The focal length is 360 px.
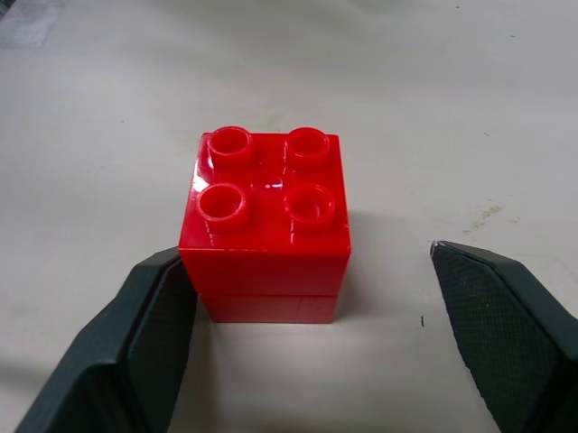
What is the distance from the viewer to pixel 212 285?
3.12 inches

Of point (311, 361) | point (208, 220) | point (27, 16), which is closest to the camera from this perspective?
point (208, 220)

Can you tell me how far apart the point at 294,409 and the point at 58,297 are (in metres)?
0.069

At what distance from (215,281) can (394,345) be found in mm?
50

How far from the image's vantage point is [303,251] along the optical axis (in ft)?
0.230

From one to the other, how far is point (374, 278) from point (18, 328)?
96mm

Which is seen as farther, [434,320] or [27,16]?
[27,16]

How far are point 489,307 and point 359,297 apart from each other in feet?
0.110

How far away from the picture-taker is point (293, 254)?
0.070 meters

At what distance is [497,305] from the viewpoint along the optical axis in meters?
0.070

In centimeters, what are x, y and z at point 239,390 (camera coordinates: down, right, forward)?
(4.3, -1.1, 8.7)

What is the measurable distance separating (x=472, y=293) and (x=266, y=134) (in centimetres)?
6.1

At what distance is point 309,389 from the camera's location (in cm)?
8.7

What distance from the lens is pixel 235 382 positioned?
8.8 centimetres

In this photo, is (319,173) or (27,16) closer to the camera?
(319,173)

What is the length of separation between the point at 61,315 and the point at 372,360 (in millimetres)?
82

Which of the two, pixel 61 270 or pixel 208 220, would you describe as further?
pixel 61 270

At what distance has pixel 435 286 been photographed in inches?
3.97

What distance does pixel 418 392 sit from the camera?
8.7 centimetres

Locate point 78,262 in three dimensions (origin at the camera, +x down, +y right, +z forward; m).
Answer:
(0.013, -0.059, 0.101)

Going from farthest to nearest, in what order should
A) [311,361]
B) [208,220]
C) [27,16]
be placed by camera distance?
[27,16] → [311,361] → [208,220]

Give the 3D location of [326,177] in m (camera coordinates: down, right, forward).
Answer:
(-0.009, 0.010, 0.080)

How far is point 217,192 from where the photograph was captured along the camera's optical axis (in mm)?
72
